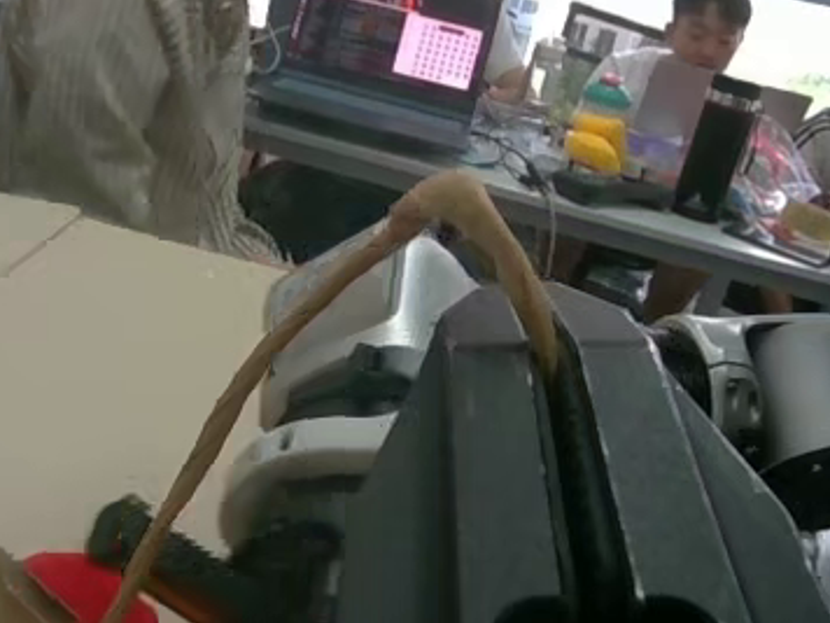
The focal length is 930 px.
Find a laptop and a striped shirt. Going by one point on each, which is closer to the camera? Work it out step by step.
Laptop: at (385, 52), depth ≈ 134.0 cm
Striped shirt: at (110, 117), depth ≈ 90.4 cm
Compare the depths: 90.4 < 134.0
Closer: striped shirt
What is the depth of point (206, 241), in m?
1.03
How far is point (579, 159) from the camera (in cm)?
135.2
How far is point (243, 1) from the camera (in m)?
1.03
